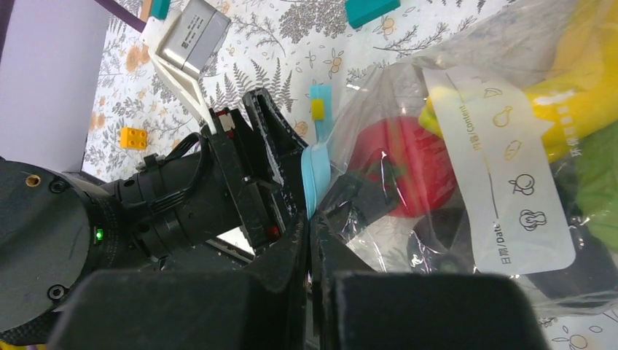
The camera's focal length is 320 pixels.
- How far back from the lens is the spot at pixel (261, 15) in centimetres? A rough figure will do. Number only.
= 39
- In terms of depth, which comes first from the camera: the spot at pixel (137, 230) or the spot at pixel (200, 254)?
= spot at pixel (137, 230)
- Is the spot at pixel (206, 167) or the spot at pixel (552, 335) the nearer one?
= spot at pixel (206, 167)
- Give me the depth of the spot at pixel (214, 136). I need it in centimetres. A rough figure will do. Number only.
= 17
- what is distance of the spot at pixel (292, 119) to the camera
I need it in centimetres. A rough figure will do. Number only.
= 36
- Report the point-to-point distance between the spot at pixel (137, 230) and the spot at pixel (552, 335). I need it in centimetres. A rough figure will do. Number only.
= 29
